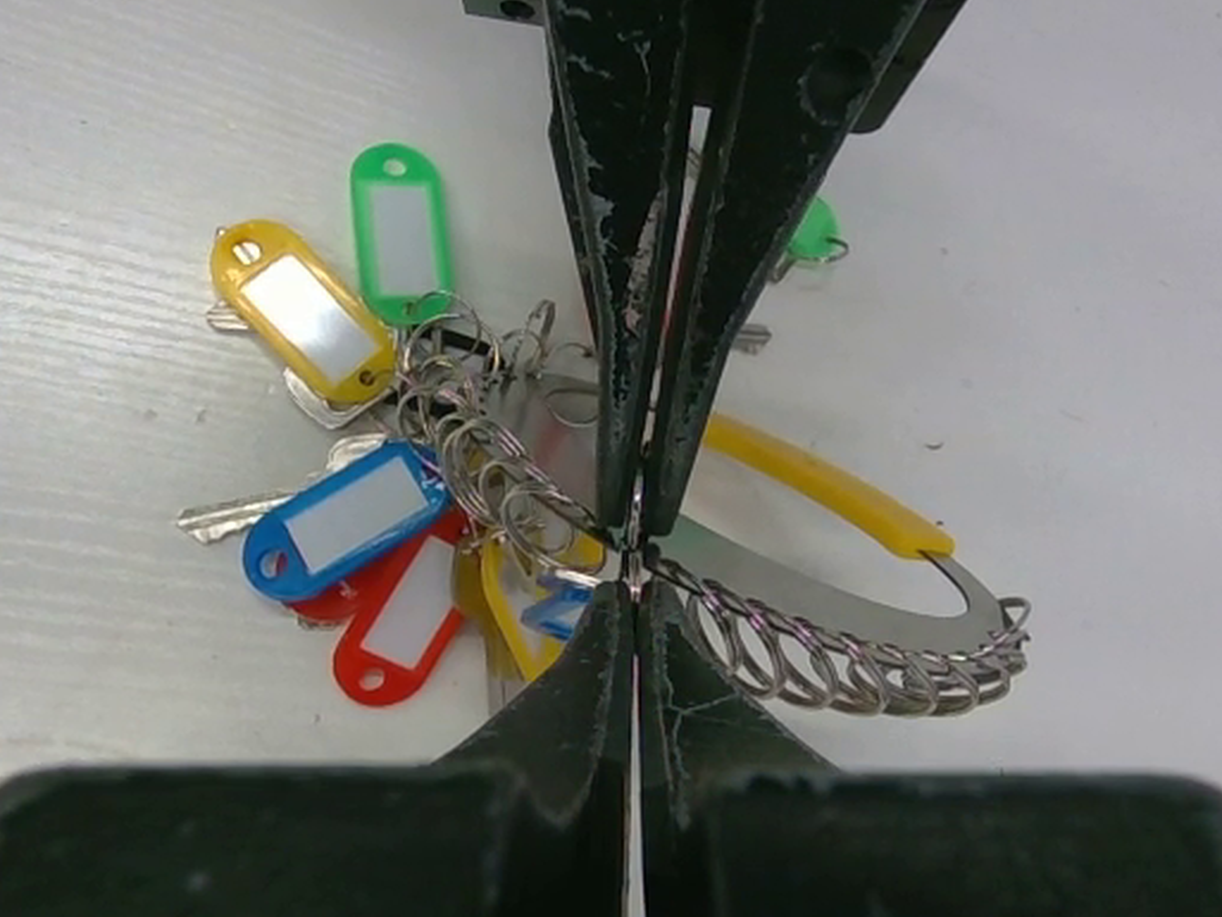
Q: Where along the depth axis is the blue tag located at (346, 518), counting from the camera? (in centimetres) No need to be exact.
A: around 21 cm
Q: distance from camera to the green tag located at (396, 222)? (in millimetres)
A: around 230 mm
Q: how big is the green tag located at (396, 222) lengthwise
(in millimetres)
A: around 47 mm
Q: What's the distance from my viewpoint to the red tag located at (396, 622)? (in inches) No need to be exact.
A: around 8 in
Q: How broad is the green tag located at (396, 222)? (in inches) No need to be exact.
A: around 1 in
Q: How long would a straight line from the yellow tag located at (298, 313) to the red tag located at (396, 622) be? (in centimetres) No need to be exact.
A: around 8 cm
